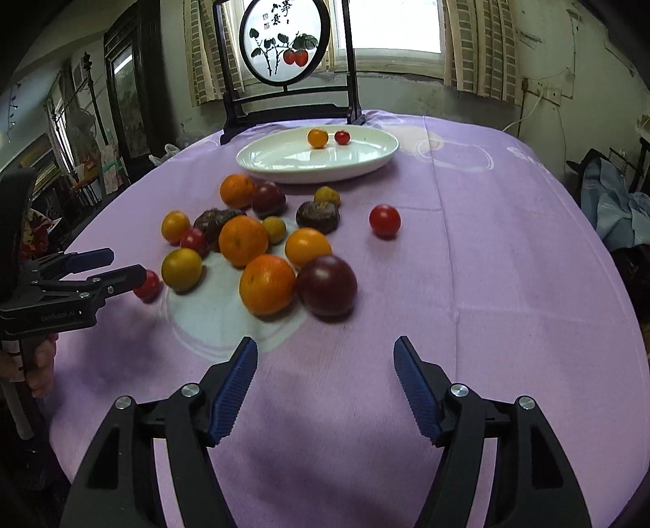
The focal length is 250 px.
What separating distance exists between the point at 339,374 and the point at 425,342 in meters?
0.06

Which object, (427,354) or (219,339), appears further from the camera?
(219,339)

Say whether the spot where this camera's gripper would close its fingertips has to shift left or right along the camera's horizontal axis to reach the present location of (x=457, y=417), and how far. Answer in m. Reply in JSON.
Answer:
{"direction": "right", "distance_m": 0.040}

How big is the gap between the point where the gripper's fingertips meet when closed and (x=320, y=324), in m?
0.04

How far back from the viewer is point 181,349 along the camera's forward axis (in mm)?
160

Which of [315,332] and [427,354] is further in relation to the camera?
[315,332]

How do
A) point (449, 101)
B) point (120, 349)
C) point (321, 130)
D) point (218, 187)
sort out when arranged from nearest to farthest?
1. point (120, 349)
2. point (218, 187)
3. point (321, 130)
4. point (449, 101)

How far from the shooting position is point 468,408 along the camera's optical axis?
62 millimetres

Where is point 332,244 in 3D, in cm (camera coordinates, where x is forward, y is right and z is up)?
(22.8, 0.6, 2.9)

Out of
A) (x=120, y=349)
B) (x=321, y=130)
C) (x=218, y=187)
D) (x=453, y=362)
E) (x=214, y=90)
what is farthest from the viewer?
(x=214, y=90)

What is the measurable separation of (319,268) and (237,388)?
0.297ft

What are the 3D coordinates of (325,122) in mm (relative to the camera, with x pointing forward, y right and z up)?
(537, -3, 383)

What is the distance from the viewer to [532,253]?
18.9 cm

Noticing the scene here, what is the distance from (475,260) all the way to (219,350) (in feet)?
0.72

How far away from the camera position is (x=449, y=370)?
5.27 inches

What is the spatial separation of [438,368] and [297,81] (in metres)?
0.61

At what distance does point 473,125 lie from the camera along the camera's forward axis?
47.8cm

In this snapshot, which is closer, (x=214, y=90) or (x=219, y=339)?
(x=219, y=339)

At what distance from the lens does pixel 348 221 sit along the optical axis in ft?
0.82

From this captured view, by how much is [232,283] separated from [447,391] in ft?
0.60

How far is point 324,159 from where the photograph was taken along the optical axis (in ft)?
1.20

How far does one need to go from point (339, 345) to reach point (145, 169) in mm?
1928

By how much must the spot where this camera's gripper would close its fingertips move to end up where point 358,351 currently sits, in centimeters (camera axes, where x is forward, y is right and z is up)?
(2.3, 1.9, -1.1)

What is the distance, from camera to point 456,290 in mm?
175

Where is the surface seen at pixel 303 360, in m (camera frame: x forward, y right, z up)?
(0.152, -0.014, -0.053)

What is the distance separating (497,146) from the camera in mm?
381

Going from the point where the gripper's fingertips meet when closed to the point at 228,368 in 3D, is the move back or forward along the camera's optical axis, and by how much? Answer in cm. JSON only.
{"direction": "back", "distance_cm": 4.0}
